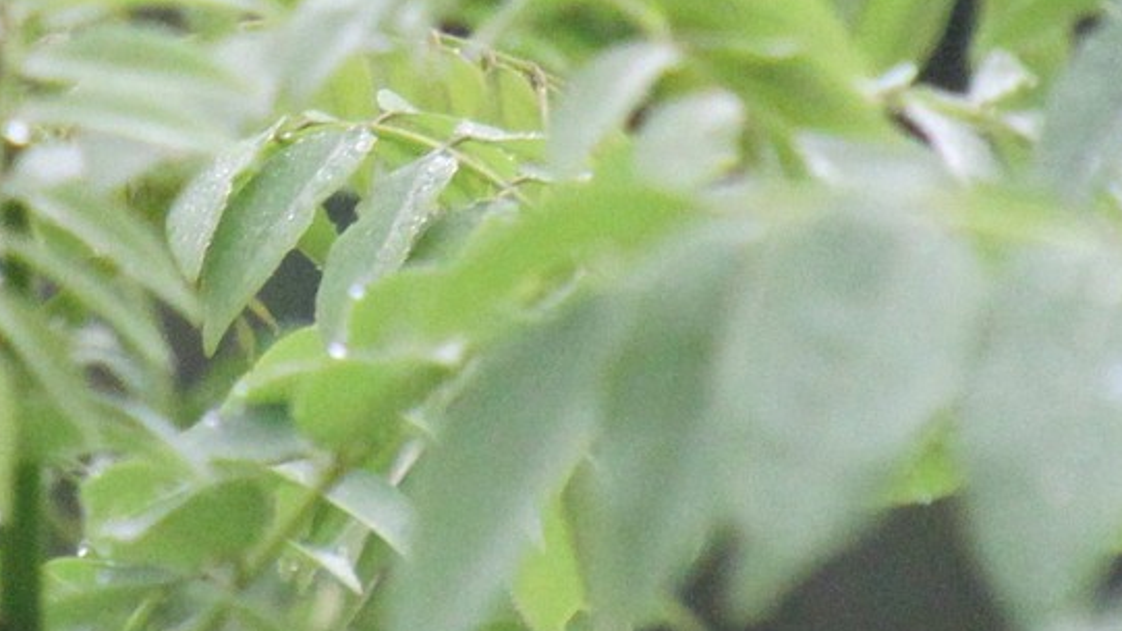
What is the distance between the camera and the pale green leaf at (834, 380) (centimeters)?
31.9
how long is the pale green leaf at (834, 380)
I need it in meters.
0.038
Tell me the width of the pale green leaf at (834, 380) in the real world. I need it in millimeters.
20
